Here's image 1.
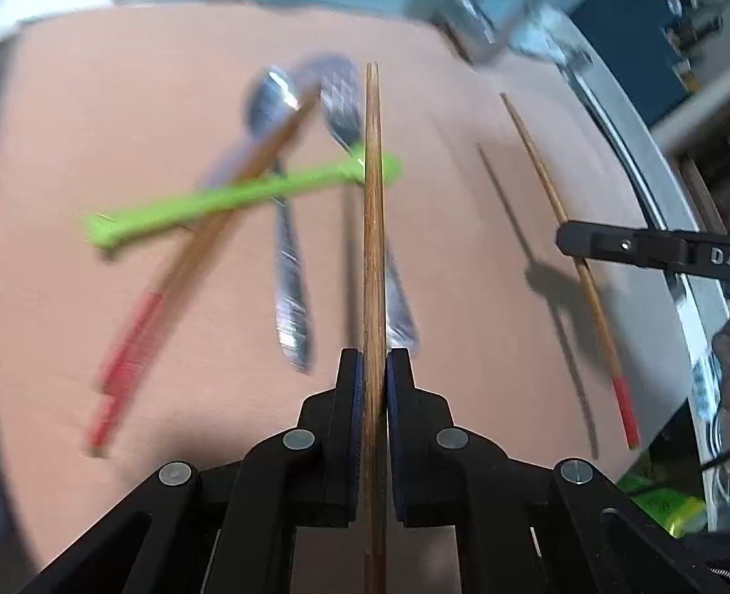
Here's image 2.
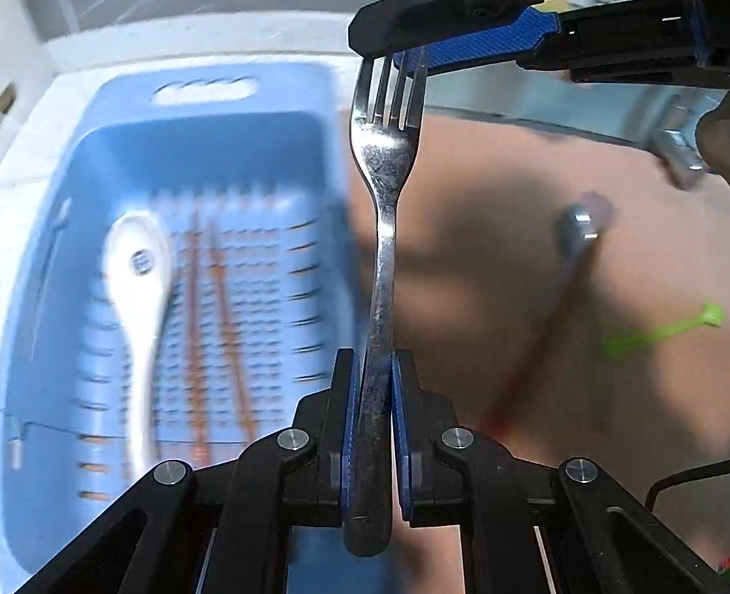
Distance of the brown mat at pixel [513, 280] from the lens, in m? 0.249
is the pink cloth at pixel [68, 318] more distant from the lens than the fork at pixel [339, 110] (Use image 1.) no
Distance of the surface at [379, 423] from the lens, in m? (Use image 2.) 0.106
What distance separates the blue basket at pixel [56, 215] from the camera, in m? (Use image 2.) 0.178
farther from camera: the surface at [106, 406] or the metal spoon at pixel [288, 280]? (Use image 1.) metal spoon at pixel [288, 280]
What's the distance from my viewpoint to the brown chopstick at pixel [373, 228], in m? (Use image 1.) 0.132
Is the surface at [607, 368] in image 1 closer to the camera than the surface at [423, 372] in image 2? no
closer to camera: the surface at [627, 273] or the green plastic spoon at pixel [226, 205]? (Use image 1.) green plastic spoon at pixel [226, 205]
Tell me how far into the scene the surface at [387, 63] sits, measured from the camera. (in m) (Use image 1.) 0.271
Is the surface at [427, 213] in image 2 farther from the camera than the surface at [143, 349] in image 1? yes
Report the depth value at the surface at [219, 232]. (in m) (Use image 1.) 0.182
